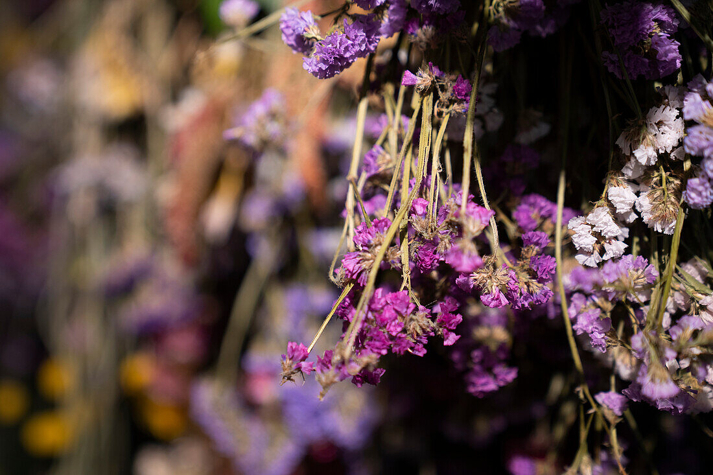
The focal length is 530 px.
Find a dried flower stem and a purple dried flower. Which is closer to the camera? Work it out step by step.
Dried flower stem: at (390, 231), depth: about 20.5 cm
Purple dried flower: at (343, 47), depth: about 22.7 cm
Depths: 20.5 < 22.7
Answer: dried flower stem
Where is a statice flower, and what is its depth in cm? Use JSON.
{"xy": [384, 335], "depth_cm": 20.3}
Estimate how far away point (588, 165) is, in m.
0.267
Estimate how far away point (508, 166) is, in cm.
26.9
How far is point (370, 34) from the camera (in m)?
0.233
